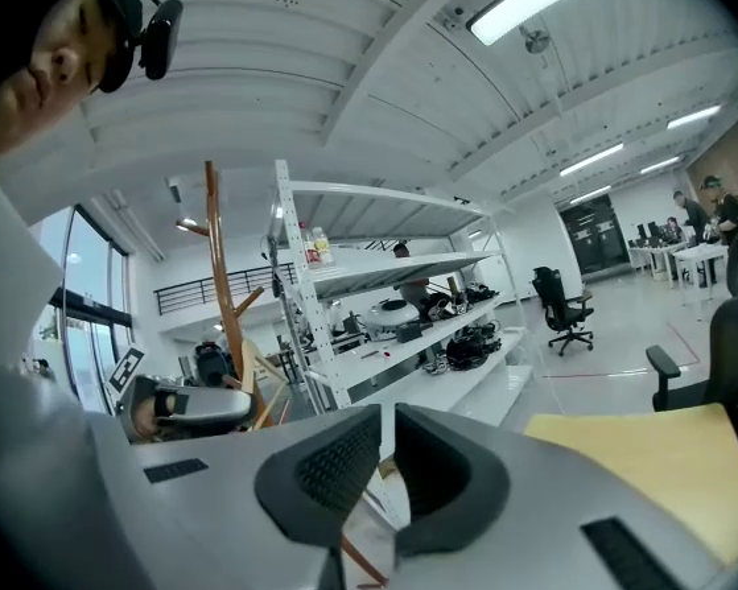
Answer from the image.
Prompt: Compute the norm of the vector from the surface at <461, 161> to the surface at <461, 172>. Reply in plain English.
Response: 0.15 metres

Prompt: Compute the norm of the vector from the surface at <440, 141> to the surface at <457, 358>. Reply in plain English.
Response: 2.36 metres

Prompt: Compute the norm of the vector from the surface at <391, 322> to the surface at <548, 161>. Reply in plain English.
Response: 3.96 metres

